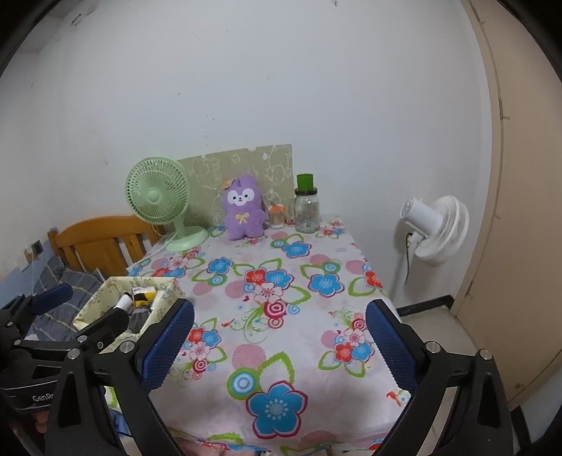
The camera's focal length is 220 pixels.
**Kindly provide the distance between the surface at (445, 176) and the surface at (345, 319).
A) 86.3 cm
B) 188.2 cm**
A

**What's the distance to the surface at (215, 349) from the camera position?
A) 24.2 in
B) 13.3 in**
B

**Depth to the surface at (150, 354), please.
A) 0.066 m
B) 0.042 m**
A

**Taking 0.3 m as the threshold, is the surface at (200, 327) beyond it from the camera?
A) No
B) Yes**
B

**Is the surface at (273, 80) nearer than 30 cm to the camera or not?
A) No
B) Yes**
A

